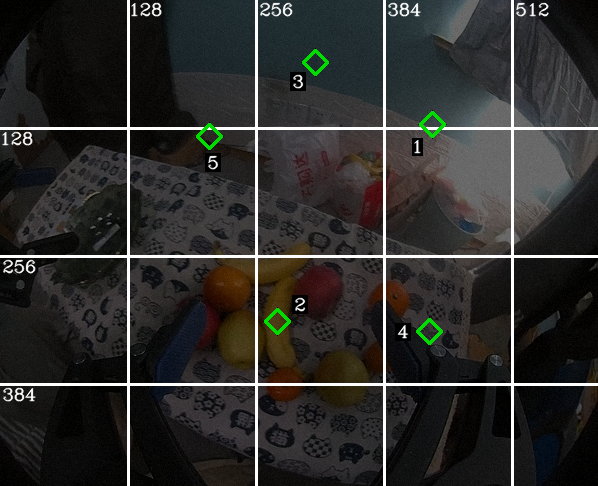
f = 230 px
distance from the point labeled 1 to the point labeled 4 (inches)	26.2
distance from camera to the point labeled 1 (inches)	23.5
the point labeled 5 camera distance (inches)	40.3
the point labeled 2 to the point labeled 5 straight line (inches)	41.0
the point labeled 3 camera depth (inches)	23.4
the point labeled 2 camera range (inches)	11.8
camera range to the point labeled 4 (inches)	12.5
